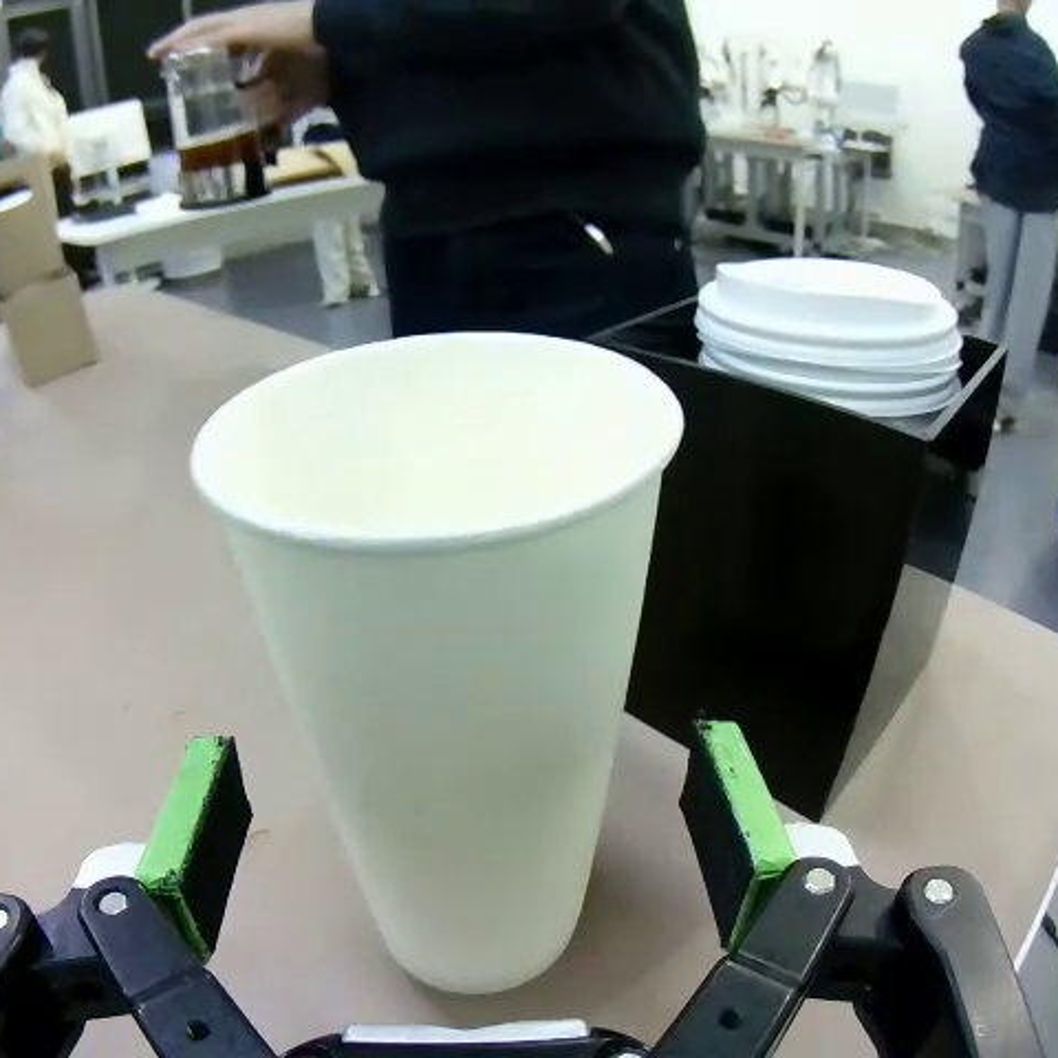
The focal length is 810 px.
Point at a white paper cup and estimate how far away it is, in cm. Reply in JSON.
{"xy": [479, 545], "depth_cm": 11.0}
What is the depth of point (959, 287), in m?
3.753
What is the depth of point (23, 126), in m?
3.536
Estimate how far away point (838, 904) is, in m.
0.084
